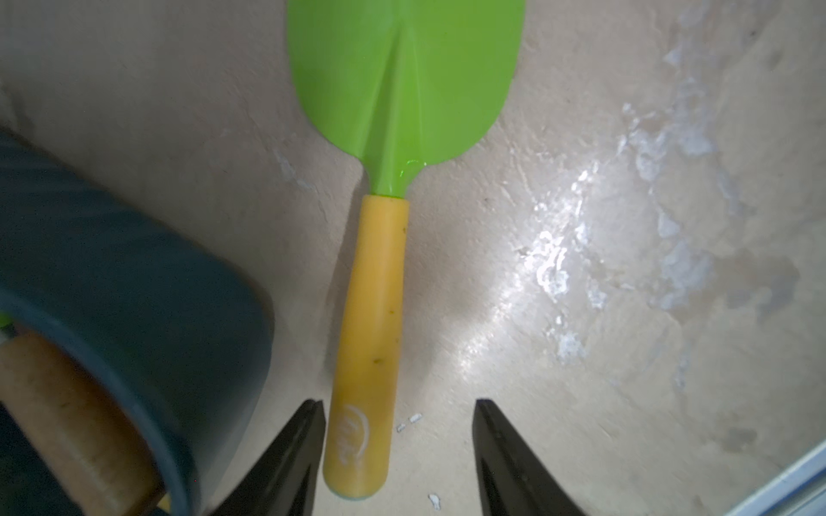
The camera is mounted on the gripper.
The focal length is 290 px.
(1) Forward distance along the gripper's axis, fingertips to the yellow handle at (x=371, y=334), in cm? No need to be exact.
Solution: about 1 centimeter
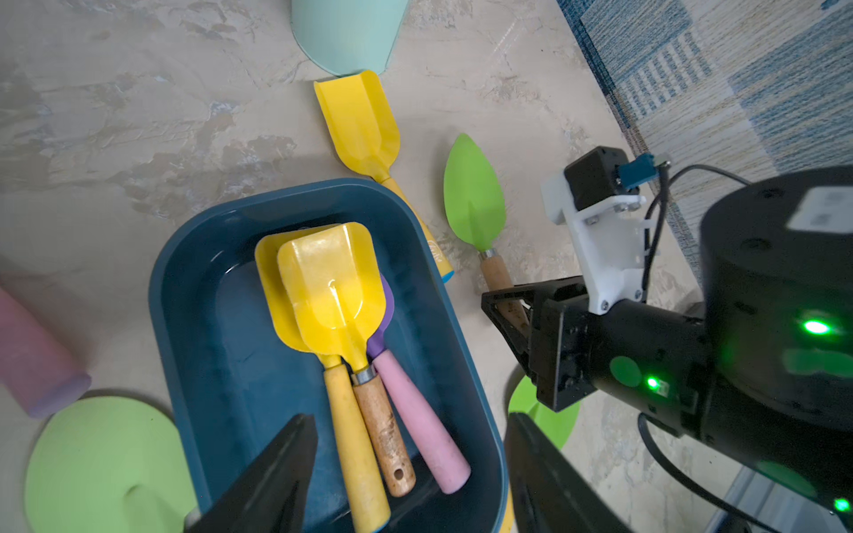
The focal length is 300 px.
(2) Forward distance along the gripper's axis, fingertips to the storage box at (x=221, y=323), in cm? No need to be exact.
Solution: about 11 centimeters
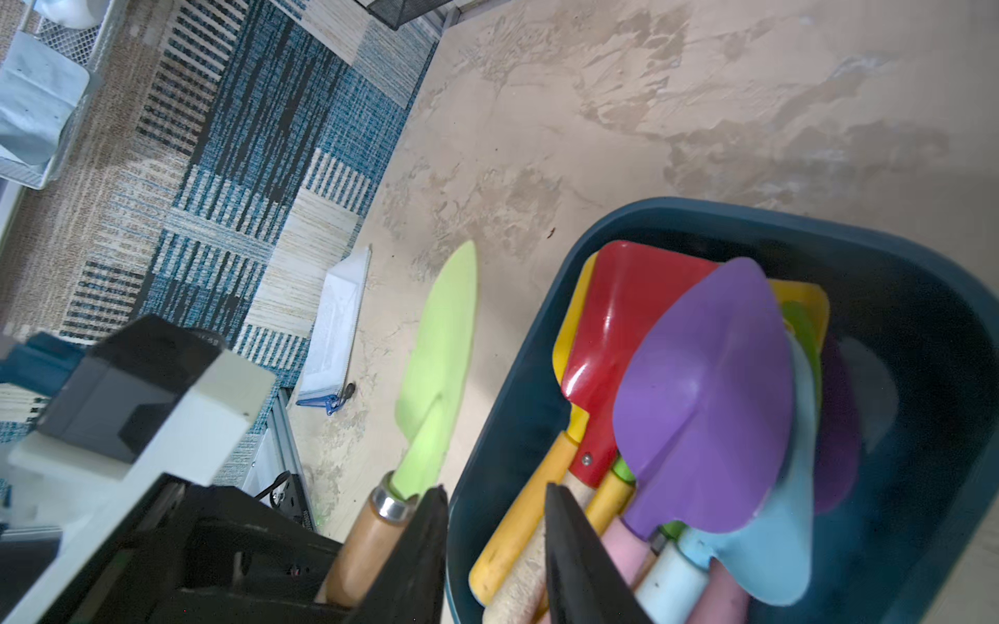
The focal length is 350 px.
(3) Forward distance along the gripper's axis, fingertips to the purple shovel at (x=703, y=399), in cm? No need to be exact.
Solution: about 5 centimeters
